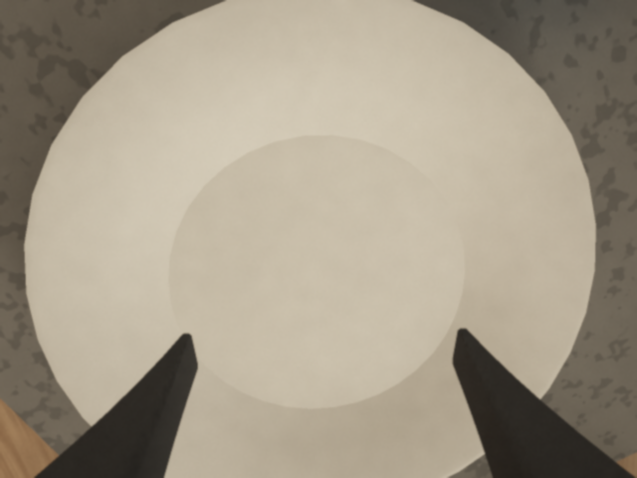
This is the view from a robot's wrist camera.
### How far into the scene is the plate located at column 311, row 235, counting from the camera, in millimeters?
198 millimetres.

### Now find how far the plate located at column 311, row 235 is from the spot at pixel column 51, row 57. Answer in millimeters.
126 millimetres.

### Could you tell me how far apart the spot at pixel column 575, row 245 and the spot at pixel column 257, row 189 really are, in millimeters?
142 millimetres.

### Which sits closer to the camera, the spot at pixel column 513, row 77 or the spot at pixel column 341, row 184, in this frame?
The spot at pixel column 513, row 77.

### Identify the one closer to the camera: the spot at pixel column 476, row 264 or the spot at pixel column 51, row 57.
The spot at pixel column 51, row 57.

